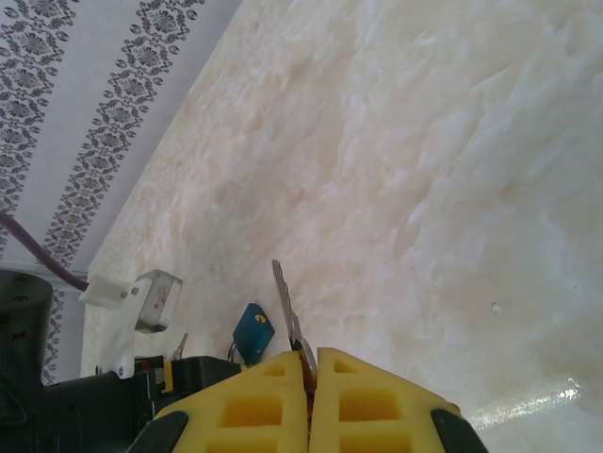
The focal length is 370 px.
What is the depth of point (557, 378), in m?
0.16
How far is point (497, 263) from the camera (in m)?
0.18
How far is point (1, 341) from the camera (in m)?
0.17
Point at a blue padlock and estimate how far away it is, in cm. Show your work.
Location: (254, 330)
Edge pixels: (241, 355), (264, 312)
Apparent size = sqrt((264 - 241)^2 + (355 - 312)^2) = 49 px
Actual size: about 4.4 cm
Depth = focal length * actual size / apparent size = 370 * 4.4 / 49 = 33.2 cm
